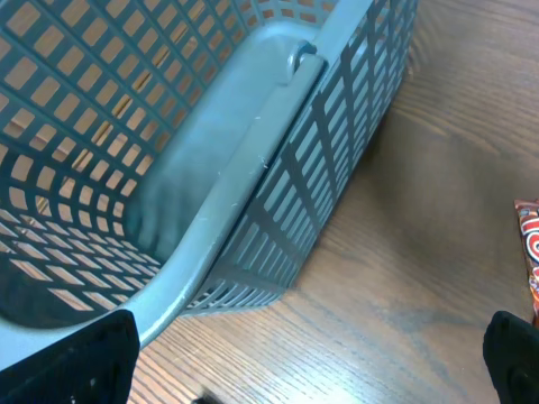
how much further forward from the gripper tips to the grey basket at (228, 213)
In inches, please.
approximately 2.1 in

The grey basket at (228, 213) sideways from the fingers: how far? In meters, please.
left: 0.030 m

